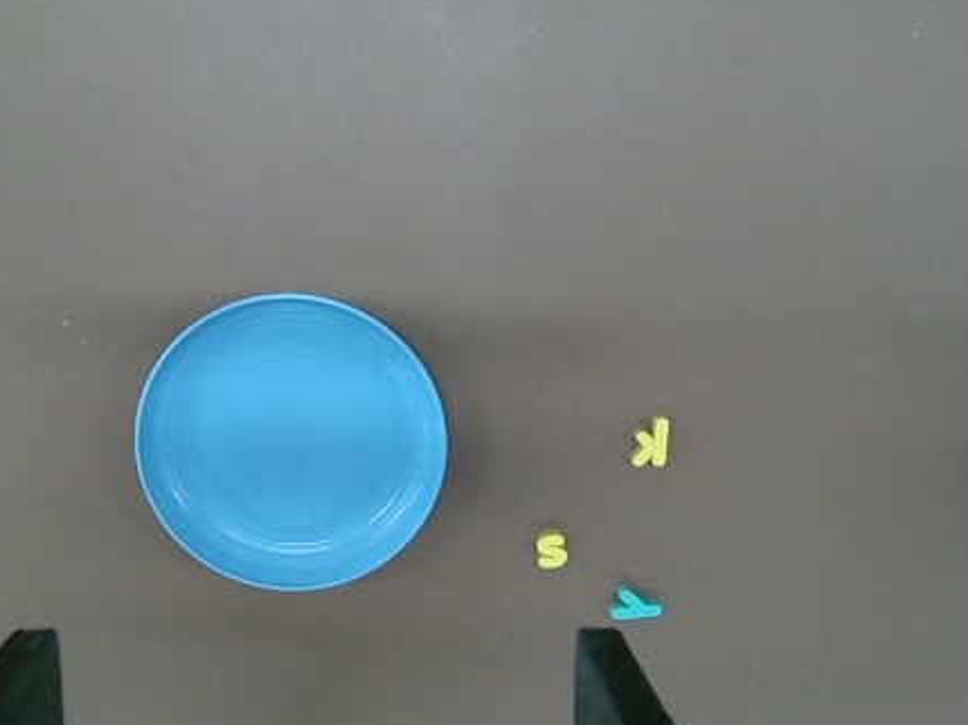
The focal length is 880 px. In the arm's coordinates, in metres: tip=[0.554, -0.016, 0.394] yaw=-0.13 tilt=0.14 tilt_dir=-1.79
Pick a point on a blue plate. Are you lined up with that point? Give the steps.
Blue plate: pixel (291, 442)
Going straight down, the gripper lands at: (366, 273)
Offset right in the picture: about -0.051 m
Offset up in the picture: about -0.110 m
Picture right, in the arm's axes = (cos(yaw), sin(yaw)) = (cos(-0.13), sin(-0.13)) = (0.992, -0.130)
Picture up, in the arm's axes = (-sin(yaw), cos(yaw)) = (0.130, 0.992)
Move = offset right * picture right + offset up * picture up = -0.051 * (0.992, -0.130) + (-0.110) * (0.130, 0.992) = (-0.065, -0.102) m
Goal = tip + move = (0.554, -0.016) + (-0.065, -0.102) = (0.489, -0.118) m
Length of the move = sqrt((-0.065)^2 + (-0.102)^2) = 0.121 m
Lined up (within 0.02 m)? 0.121 >= 0.02, so no
